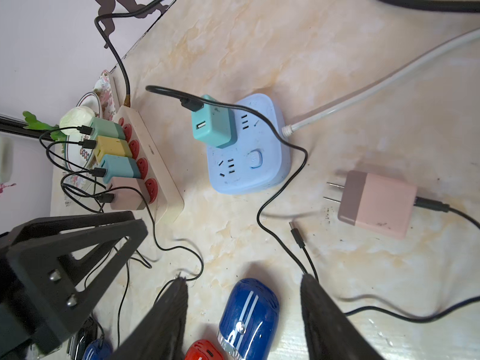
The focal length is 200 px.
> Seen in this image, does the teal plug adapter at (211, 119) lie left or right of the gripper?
Left
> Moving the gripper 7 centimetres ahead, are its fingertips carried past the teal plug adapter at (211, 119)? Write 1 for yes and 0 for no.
0
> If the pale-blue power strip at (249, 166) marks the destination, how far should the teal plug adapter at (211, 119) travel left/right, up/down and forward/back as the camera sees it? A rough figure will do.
4 centimetres to the right, 4 centimetres down, 2 centimetres forward
